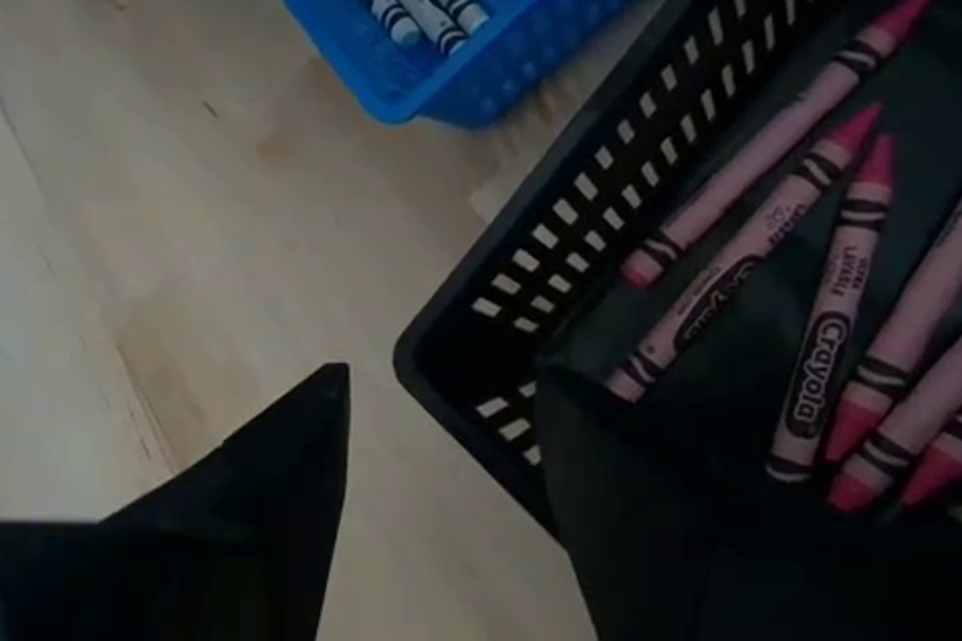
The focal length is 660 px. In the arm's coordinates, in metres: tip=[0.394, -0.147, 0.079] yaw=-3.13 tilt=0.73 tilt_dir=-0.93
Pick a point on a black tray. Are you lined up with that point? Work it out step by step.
Black tray: at (595, 333)
Going straight down, the gripper lands at: (516, 403)
Gap right in the image ≈ 0.011 m
Gap up in the image ≈ 0.019 m
Image right, in the arm's axes = (cos(yaw), sin(yaw)) = (cos(-3.13), sin(-3.13)) = (-1.000, -0.012)
Image up, in the arm's axes = (-sin(yaw), cos(yaw)) = (0.012, -1.000)
Move = gap right * image right + gap up * image up = 0.011 * (-1.000, -0.012) + 0.019 * (0.012, -1.000) = (-0.011, -0.019) m
Goal = tip + move = (0.394, -0.147) + (-0.011, -0.019) = (0.383, -0.166) m
Length of the move = sqrt((-0.011)^2 + (-0.019)^2) = 0.022 m
Lined up (within 0.02 m)? 0.022 >= 0.02, so no
